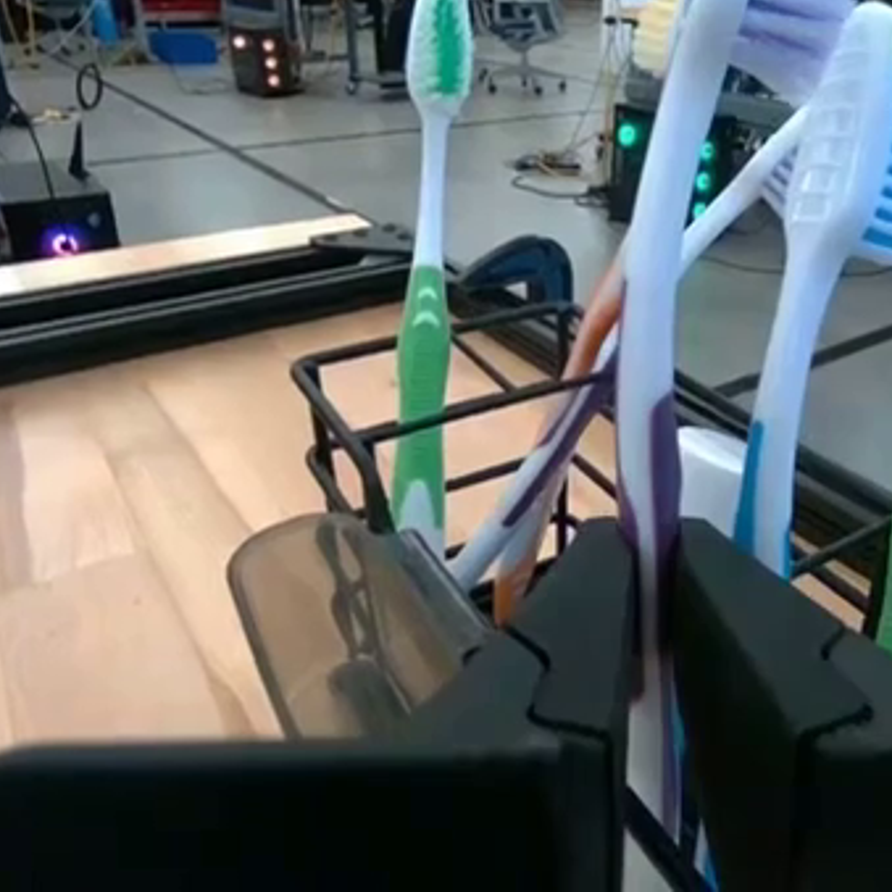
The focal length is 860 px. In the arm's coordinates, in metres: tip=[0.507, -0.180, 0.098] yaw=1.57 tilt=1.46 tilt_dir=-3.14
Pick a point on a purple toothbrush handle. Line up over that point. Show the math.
Purple toothbrush handle: at (659, 472)
Where the gripper would land: (657, 556)
Error right in the picture ≈ -0.001 m
Error up in the picture ≈ -0.004 m
Picture right, in the arm's axes = (cos(yaw), sin(yaw)) = (cos(1.57), sin(1.57)) = (0.001, 1.000)
Picture up, in the arm's axes = (-sin(yaw), cos(yaw)) = (-1.000, 0.001)
Move = error right * picture right + error up * picture up = -0.001 * (0.001, 1.000) + (-0.004) * (-1.000, 0.001) = (0.004, -0.001) m
Target = tip + move = (0.507, -0.180) + (0.004, -0.001) = (0.511, -0.181) m
Length of the move = sqrt(0.004^2 + (-0.001)^2) = 0.004 m
Lined up before the move (within 0.02 m)? 0.004 < 0.02, so yes
